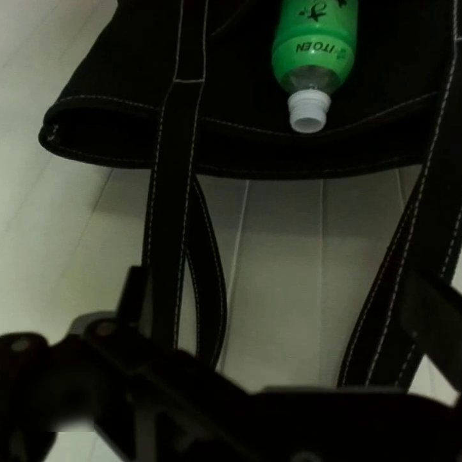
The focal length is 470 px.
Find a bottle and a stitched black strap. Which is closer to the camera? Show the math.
Bottle: at (316, 36), depth ≈ 34.7 cm
Stitched black strap: at (458, 135), depth ≈ 27.7 cm
Compare the depths: 27.7 < 34.7
Closer to the camera: stitched black strap
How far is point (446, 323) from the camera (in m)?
0.134
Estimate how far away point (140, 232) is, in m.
0.497
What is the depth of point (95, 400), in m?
0.116
